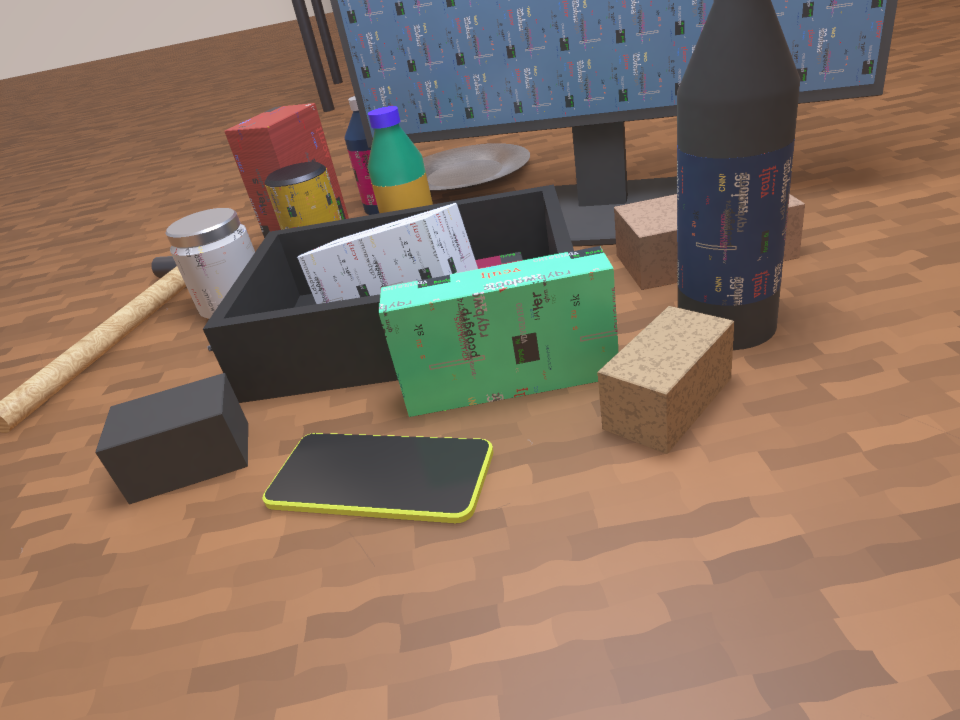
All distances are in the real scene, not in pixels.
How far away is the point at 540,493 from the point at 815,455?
170mm

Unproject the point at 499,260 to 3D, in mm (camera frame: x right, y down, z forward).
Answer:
(19, -97, 634)

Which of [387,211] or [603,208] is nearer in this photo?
[387,211]

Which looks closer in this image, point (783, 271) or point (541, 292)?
point (541, 292)

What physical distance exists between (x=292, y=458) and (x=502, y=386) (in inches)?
6.37

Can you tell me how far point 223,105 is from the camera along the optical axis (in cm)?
190.8

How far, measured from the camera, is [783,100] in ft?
1.33

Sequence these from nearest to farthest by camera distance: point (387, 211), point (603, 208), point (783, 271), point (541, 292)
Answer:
point (541, 292) → point (783, 271) → point (387, 211) → point (603, 208)

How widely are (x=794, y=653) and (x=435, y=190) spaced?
2.535 feet

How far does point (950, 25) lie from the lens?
123.8 cm

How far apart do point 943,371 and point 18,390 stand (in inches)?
29.43

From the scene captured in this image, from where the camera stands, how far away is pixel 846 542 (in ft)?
1.13

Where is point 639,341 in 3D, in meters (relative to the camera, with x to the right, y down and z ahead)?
(0.109, -0.013, 0.444)

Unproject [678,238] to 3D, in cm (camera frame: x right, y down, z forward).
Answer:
(15.0, -9.2, 49.3)

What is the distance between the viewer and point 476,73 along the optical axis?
0.70m

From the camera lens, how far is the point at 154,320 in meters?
0.73

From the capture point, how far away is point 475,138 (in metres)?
1.14

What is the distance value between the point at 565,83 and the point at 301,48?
256.8 cm

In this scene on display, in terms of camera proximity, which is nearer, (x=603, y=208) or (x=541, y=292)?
(x=541, y=292)

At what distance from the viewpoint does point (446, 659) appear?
1.076ft

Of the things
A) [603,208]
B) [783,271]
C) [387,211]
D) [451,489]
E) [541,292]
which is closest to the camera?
[451,489]

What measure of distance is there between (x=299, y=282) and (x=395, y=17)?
0.30 metres

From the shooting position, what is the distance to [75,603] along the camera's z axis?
0.40 metres
